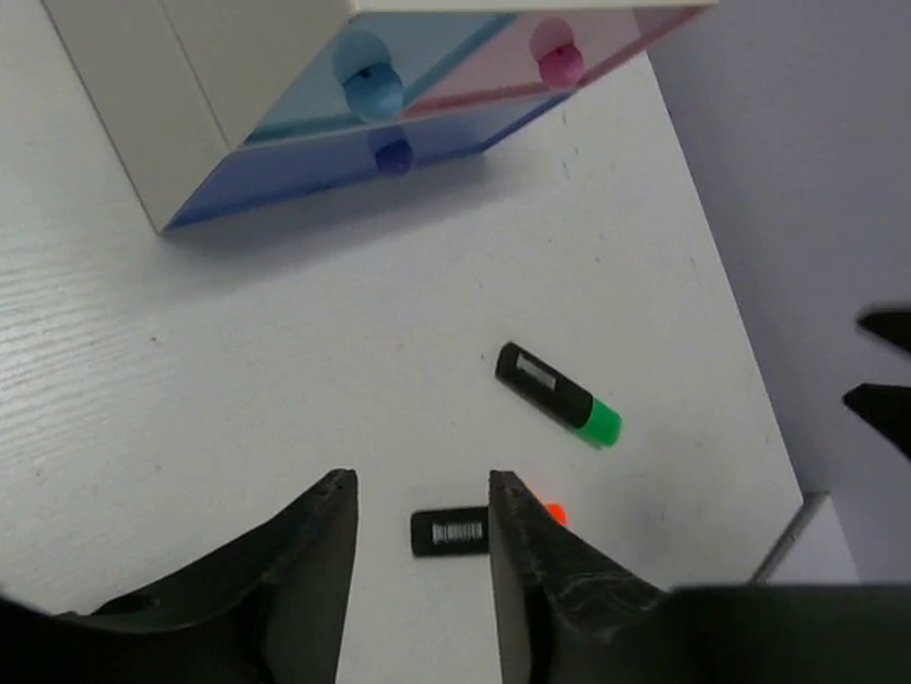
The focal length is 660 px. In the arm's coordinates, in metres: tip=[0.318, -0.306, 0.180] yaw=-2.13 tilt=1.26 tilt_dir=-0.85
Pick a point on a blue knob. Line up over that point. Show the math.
Blue knob: pixel (372, 91)
Where the gripper would land: (171, 530)
Error right in the picture ≈ 0.004 m
Error up in the picture ≈ 0.129 m
Picture right, in the arm's axes = (cos(yaw), sin(yaw)) = (cos(-2.13), sin(-2.13)) = (-0.531, -0.848)
Picture up, in the arm's axes = (-sin(yaw), cos(yaw)) = (0.848, -0.531)
Move = error right × picture right + error up × picture up = 0.004 × (-0.531, -0.848) + 0.129 × (0.848, -0.531) = (0.107, -0.072) m
Goal = tip + move = (0.318, -0.306) + (0.107, -0.072) = (0.425, -0.378) m
Distance to move = √(0.107² + (-0.072)²) = 0.129 m
Lined up before moving (within 0.02 m)? 0.129 ≥ 0.02, so no
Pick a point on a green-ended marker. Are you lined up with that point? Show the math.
Green-ended marker: pixel (548, 388)
Where the gripper would land: (171, 530)
Error right in the picture ≈ 0.213 m
Error up in the picture ≈ 0.098 m
Picture right, in the arm's axes = (cos(yaw), sin(yaw)) = (cos(-2.13), sin(-2.13)) = (-0.531, -0.848)
Picture up, in the arm's axes = (-sin(yaw), cos(yaw)) = (0.848, -0.531)
Move = error right × picture right + error up × picture up = 0.213 × (-0.531, -0.848) + 0.098 × (0.848, -0.531) = (-0.030, -0.233) m
Goal = tip + move = (0.318, -0.306) + (-0.030, -0.233) = (0.288, -0.539) m
Distance to move = √((-0.030)² + (-0.233)²) = 0.235 m
Lined up (within 0.02 m)? 0.235 ≥ 0.02, so no
